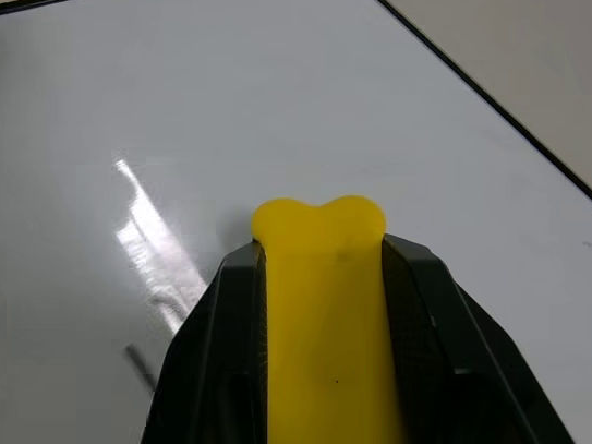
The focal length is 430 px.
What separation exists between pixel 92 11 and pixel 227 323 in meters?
0.135

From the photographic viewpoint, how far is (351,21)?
0.571 feet

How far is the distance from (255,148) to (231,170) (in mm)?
12

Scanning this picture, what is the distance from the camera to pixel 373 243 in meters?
0.095

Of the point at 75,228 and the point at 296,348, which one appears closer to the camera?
the point at 296,348

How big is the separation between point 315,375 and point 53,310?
0.066 meters

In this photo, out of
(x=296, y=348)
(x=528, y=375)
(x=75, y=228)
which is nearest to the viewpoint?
(x=528, y=375)

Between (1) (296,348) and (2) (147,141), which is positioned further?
(2) (147,141)

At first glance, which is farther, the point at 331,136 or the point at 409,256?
the point at 331,136

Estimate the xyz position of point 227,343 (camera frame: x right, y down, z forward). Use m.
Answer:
(-0.010, 0.018, 0.063)

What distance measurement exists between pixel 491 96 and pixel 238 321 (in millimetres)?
147

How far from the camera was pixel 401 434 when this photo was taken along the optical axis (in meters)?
0.076

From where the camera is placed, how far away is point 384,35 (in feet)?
0.571

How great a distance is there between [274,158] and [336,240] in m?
0.050

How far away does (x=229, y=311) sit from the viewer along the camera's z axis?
0.069m

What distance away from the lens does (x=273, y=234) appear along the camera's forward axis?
0.096 meters

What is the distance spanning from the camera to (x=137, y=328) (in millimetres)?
104

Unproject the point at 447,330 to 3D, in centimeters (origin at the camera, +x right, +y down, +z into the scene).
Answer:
(2.3, 1.6, 6.5)

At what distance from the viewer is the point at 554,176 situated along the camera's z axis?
152mm

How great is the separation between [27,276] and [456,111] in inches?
5.82

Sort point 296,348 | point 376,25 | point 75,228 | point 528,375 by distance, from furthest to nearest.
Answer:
point 376,25
point 75,228
point 296,348
point 528,375

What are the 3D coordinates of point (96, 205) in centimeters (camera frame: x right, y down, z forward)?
(-5.4, -0.4, 11.5)

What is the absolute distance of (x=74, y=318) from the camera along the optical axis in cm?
10.1
